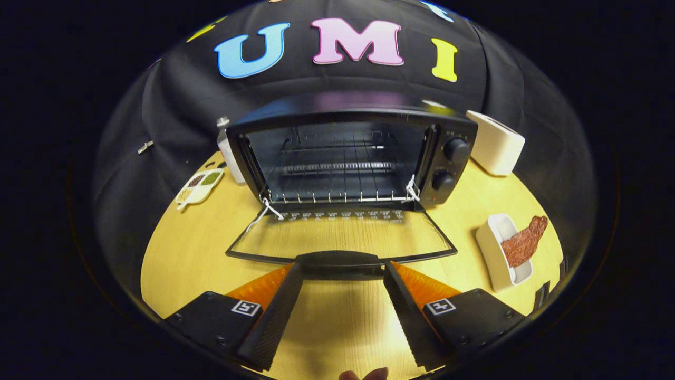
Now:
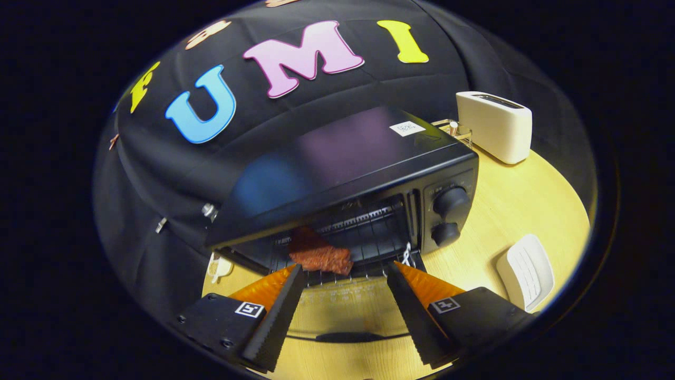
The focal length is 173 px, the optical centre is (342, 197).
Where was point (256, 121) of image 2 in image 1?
[289, 75]
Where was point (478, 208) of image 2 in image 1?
[461, 192]
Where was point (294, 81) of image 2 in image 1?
[340, 56]
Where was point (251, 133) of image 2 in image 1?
[279, 85]
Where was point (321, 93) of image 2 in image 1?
[355, 74]
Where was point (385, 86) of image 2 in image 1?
[411, 88]
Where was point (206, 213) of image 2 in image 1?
[219, 124]
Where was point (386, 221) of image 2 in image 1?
[386, 174]
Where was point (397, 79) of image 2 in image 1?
[422, 86]
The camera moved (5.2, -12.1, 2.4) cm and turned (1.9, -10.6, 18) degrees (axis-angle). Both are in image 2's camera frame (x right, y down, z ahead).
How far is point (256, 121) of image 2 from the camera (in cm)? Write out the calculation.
Match in image 1: (289, 75)
Lens distortion: too large to triangulate
Depth by eye ≈ 50.2 cm
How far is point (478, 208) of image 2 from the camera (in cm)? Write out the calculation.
Match in image 1: (461, 192)
Lens distortion: too large to triangulate
Depth by eye ≈ 24.8 cm
